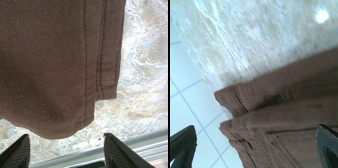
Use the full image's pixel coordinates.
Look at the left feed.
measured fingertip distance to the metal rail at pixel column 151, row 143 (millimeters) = 203
